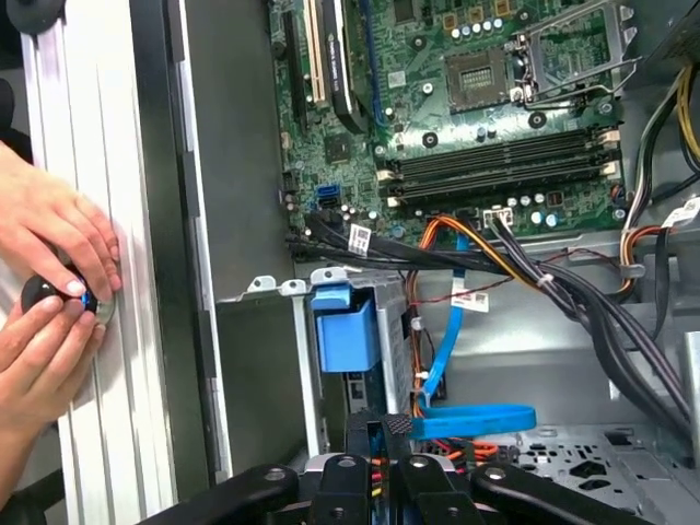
viewer distance to the counter at (124, 197) ... 42.5 centimetres.
closer to viewer the spot at pixel (97, 491) vs the spot at pixel (217, 125) ... The spot at pixel (217, 125).
viewer distance to the spot at pixel (438, 98) ... 32.2 centimetres.
point-to-point distance the spot at pixel (97, 491)–the counter at (124, 197) ... 29.9 centimetres.
